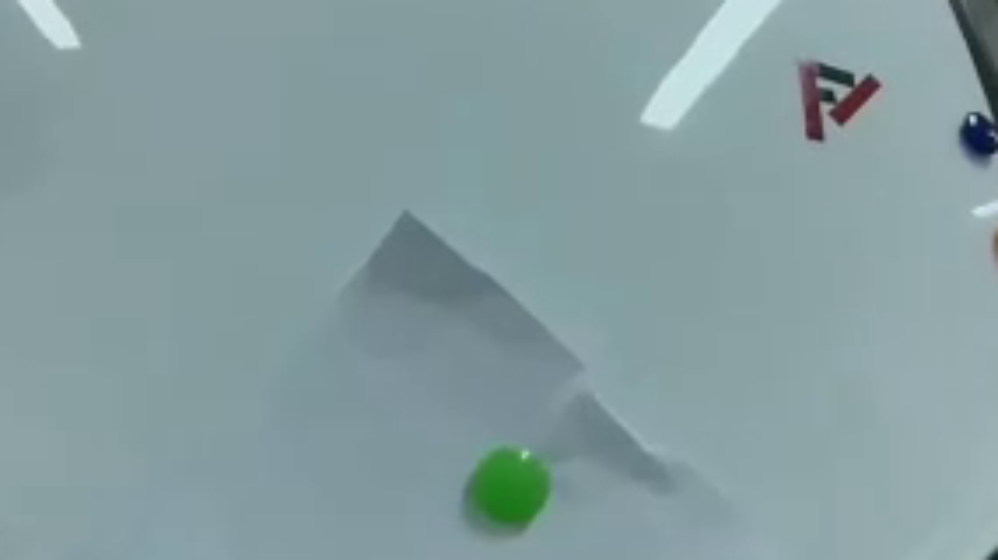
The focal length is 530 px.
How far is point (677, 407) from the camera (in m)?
0.213
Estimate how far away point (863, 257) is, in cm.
23.3
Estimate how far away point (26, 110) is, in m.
0.250
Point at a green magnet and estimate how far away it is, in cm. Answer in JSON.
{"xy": [509, 491], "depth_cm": 20.2}
